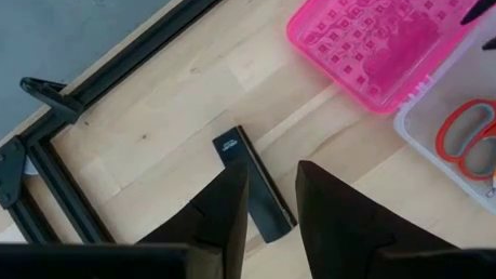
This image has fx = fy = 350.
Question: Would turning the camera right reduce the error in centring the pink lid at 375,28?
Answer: Yes.

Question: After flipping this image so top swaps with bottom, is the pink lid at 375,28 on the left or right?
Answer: Right.

